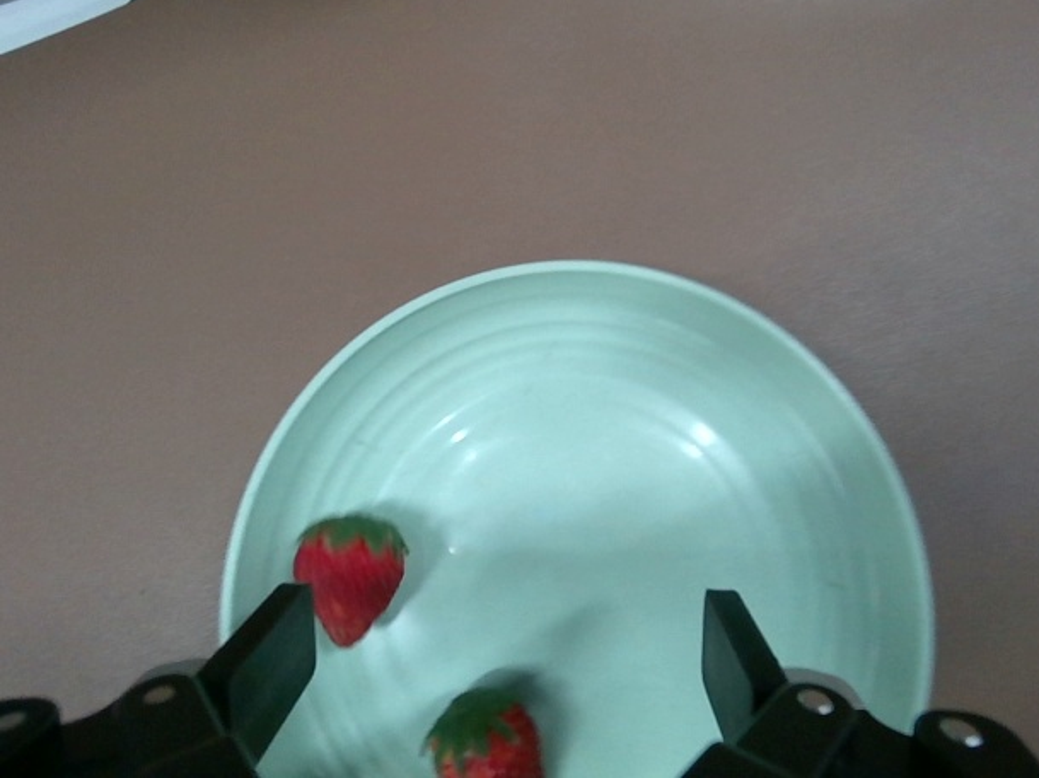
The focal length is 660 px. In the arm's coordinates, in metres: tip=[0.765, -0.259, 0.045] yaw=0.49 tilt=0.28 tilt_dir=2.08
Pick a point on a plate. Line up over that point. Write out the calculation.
Plate: pixel (751, 471)
Where the gripper would land: (520, 601)
Gap right in the picture ~ 0.074 m
Gap up in the picture ~ 0.039 m
Picture right, in the arm's axes = (cos(yaw), sin(yaw)) = (cos(0.49), sin(0.49)) = (0.882, 0.471)
Picture up, in the arm's axes = (-sin(yaw), cos(yaw)) = (-0.471, 0.882)
Move = gap right * picture right + gap up * picture up = 0.074 * (0.882, 0.471) + 0.039 * (-0.471, 0.882) = (0.047, 0.069) m
Goal = tip + move = (0.765, -0.259) + (0.047, 0.069) = (0.812, -0.190) m
Length of the move = sqrt(0.047**2 + 0.069**2) = 0.083 m
Lined up to begin with (within 0.02 m)? 0.083 >= 0.02, so no
